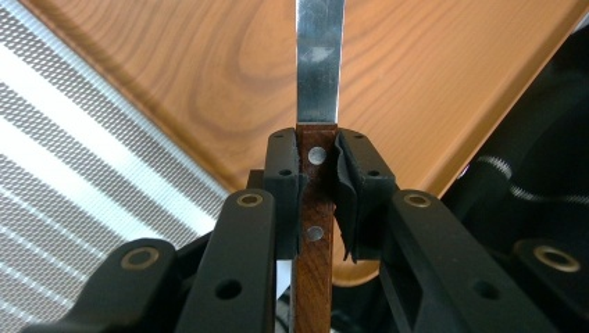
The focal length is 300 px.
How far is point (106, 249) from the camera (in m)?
0.14
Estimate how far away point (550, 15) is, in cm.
23.8
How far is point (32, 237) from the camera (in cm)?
13.2
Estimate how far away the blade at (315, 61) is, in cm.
9.3
